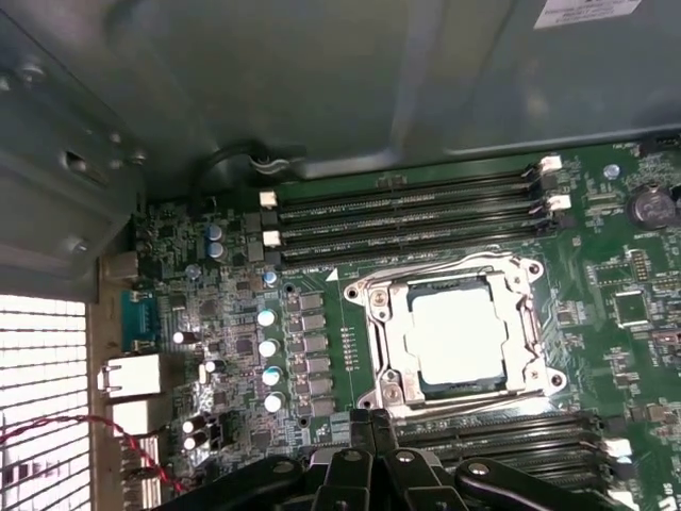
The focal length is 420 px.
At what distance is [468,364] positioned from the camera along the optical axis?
0.659ft

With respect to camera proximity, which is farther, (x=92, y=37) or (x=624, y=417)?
(x=624, y=417)

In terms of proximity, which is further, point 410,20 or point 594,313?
point 594,313

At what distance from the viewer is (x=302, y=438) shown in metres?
0.205

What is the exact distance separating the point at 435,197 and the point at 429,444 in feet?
0.405

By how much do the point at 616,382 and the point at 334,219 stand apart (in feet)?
0.530

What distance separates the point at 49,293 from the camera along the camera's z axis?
0.160 m

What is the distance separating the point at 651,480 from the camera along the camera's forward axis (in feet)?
0.648

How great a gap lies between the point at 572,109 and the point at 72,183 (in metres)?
0.206

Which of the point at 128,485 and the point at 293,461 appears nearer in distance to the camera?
the point at 293,461

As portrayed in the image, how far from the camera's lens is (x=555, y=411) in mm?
203

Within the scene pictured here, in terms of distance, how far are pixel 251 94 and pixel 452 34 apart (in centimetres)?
7.1

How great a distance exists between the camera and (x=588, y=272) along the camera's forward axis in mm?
215

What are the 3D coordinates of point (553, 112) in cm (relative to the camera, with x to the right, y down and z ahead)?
(9.7, -6.8, 19.0)

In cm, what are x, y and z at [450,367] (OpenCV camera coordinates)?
(5.3, 5.1, 20.1)

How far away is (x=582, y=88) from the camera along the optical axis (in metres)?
0.172

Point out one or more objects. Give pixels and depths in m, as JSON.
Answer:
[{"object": "grey case wall", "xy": [319, 73], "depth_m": 0.145}, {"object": "cpu cover", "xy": [529, 319], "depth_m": 0.207}]

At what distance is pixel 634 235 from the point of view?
21.8cm
